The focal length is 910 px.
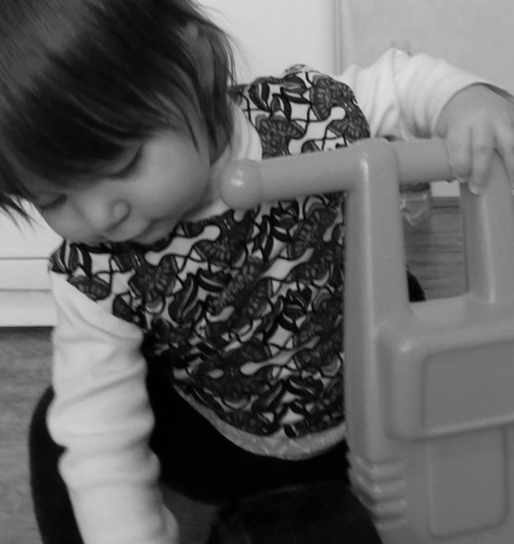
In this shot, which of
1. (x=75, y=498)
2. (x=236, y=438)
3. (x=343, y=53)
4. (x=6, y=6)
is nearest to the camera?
(x=6, y=6)

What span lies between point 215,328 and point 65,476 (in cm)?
13

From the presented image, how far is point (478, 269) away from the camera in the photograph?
1.64 feet

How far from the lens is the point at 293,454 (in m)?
0.66

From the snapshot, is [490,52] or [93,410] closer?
[93,410]

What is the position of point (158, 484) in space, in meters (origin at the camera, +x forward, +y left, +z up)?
(0.66, 0.07, -0.15)

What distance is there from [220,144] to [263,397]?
0.19 metres

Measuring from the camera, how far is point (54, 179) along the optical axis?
1.54 feet

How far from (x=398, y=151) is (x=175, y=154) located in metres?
0.12

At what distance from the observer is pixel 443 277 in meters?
1.26

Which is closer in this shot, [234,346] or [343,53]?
[234,346]

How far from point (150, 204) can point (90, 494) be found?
0.18m

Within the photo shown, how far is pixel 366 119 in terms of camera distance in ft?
2.10

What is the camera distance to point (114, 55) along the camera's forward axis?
18.2 inches

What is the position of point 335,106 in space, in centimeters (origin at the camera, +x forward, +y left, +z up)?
(62, -5, 11)

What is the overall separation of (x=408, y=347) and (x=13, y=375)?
70 centimetres

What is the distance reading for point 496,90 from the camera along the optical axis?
1.90ft

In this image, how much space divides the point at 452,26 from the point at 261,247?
1.10 meters

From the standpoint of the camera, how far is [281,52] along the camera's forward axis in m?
0.98

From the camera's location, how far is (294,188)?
1.49 feet

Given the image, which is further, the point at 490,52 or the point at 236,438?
the point at 490,52

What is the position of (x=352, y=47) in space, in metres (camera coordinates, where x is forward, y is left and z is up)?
(1.59, -0.16, 0.39)

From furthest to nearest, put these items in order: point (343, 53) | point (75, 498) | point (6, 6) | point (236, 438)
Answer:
point (343, 53), point (236, 438), point (75, 498), point (6, 6)
